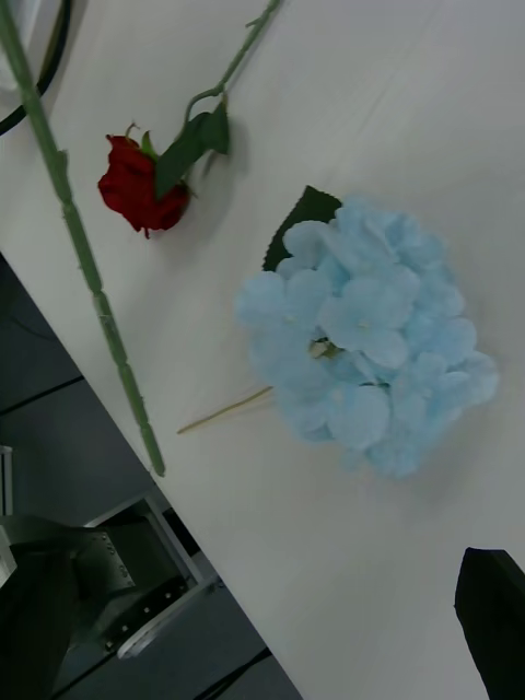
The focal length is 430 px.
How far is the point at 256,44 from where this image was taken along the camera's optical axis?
1.186 feet

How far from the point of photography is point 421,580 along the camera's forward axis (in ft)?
0.944

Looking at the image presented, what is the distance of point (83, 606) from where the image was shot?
526 mm

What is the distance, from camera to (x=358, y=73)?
0.309 meters

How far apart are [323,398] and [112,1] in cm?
52.3

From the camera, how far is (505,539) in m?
0.258

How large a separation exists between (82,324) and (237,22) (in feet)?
1.155

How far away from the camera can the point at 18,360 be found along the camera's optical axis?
214.1 centimetres

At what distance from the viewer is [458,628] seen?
0.275 m

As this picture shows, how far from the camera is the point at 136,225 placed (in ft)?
1.315

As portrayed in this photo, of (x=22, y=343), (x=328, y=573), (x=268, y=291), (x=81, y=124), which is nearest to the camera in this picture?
(x=268, y=291)

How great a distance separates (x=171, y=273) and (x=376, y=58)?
0.248 m

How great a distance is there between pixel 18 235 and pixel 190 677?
1725 mm

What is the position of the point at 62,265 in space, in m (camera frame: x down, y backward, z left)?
(-0.109, -0.542, 0.245)

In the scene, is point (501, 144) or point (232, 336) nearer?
point (501, 144)

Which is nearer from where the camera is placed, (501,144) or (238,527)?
(501,144)

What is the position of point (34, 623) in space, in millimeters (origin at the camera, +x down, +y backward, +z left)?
(54, -84, 44)

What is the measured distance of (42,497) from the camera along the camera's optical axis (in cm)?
204.4

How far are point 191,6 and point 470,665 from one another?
0.581 m

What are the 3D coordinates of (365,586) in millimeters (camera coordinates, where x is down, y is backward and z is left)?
(172, -311, -80)

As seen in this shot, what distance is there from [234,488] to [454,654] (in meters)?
0.197

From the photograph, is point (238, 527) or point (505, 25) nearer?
point (505, 25)

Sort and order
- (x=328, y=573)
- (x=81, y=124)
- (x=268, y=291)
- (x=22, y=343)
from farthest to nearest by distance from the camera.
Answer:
(x=22, y=343) → (x=81, y=124) → (x=328, y=573) → (x=268, y=291)
